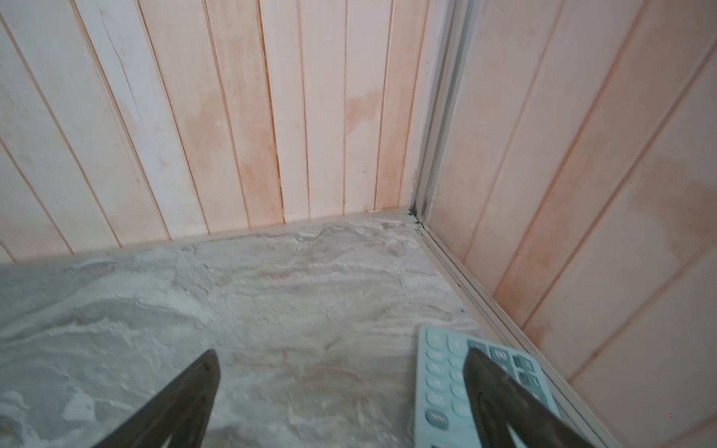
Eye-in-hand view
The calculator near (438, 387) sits 8.9 in from the camera.
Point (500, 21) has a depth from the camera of 12.2 in.
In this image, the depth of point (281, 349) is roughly 10.9 in.
